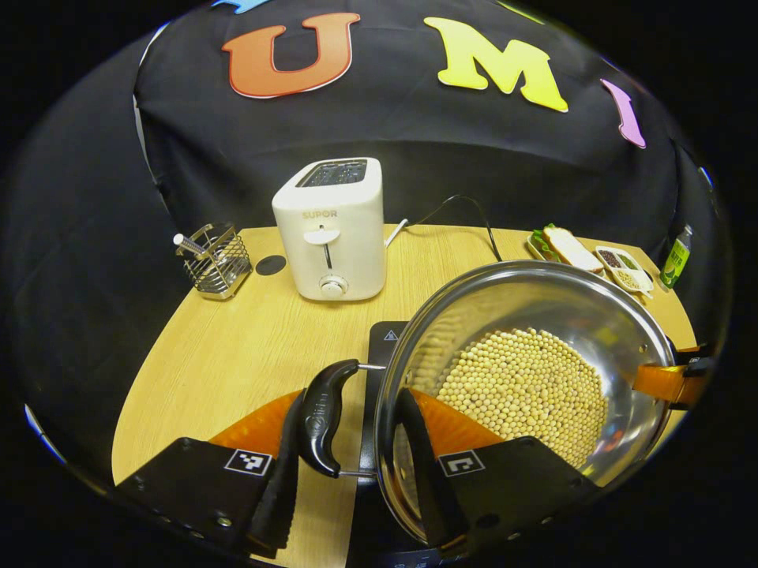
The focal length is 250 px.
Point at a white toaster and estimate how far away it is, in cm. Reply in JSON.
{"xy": [328, 202], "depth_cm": 22.1}
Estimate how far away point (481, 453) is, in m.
0.06
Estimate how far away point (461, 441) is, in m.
0.08
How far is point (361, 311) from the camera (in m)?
0.31
